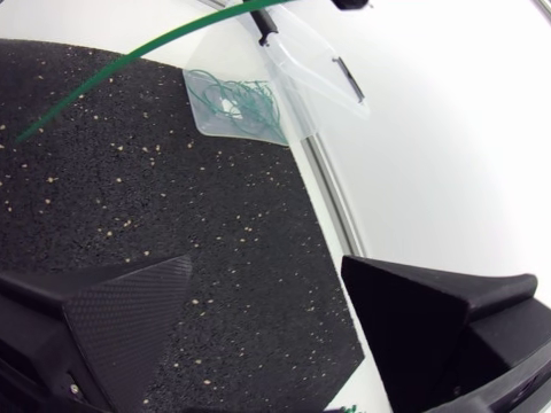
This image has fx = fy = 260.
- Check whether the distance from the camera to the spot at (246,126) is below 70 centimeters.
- Yes
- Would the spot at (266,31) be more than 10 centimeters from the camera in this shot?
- Yes
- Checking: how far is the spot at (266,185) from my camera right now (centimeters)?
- ~42.2 centimeters
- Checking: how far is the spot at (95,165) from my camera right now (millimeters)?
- ~219 millimeters
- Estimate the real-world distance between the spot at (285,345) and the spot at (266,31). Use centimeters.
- ~38.3 centimeters
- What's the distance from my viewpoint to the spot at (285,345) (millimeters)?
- ~323 millimeters
